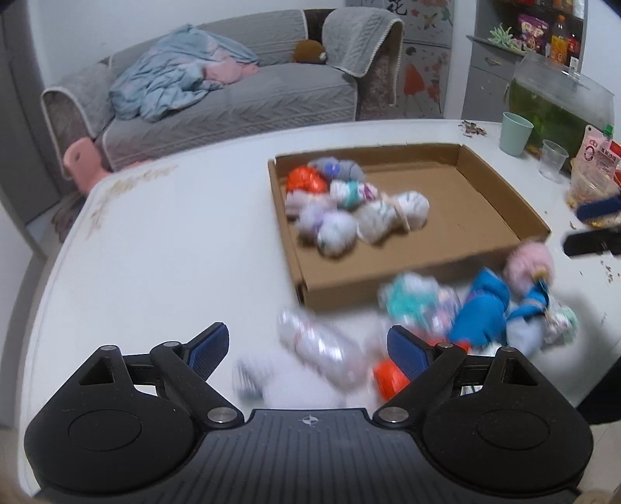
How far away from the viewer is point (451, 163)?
0.43 metres

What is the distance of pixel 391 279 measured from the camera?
245 mm

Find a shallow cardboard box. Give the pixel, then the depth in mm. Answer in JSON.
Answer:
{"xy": [485, 202], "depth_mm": 372}

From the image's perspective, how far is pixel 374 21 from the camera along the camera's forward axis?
0.87m

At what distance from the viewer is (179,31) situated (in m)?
1.05

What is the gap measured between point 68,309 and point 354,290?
0.36 metres

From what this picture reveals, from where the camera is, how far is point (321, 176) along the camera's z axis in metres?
0.37

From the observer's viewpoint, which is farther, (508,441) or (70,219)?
(70,219)

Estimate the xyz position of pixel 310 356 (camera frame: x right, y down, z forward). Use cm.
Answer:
(0.1, 7.0, 20.6)

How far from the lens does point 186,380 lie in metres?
0.07

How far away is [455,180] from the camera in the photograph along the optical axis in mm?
410

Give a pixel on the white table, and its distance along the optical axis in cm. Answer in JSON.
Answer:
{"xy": [174, 252], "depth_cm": 33.5}

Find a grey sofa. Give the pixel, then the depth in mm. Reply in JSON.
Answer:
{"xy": [233, 97], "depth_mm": 1039}

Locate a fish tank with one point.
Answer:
(559, 101)

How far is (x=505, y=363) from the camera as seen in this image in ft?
0.24

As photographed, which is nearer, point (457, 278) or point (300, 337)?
point (300, 337)

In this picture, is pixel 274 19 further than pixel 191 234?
Yes

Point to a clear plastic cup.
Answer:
(553, 159)

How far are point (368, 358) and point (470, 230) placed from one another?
0.23 meters

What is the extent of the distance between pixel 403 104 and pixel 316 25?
27.50 inches

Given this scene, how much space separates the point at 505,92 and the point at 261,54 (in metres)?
1.32

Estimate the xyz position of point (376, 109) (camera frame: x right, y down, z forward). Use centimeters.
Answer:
(32.8, -73.8, 123.8)

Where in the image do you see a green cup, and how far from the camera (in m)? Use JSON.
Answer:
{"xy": [515, 132], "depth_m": 0.446}
